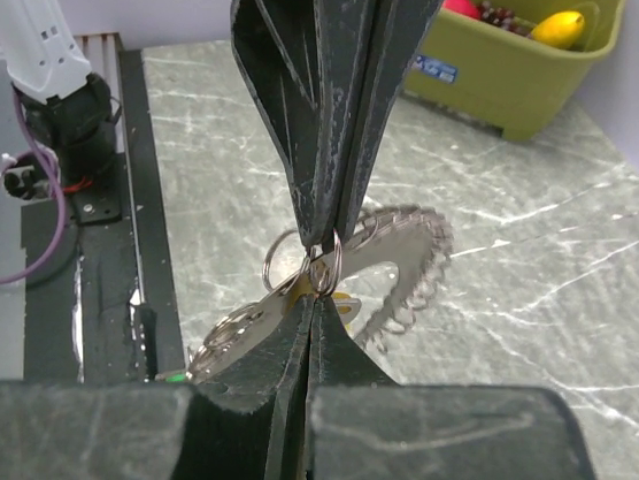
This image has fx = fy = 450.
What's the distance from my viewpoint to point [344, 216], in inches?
Around 5.1 inches.

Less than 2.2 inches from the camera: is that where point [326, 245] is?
Nope.

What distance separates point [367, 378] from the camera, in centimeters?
Around 8.1 centimeters.

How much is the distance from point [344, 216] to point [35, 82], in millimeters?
Around 463 millimeters.

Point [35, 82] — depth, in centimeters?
Around 45.7 centimeters.

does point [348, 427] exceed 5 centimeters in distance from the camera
Nope.

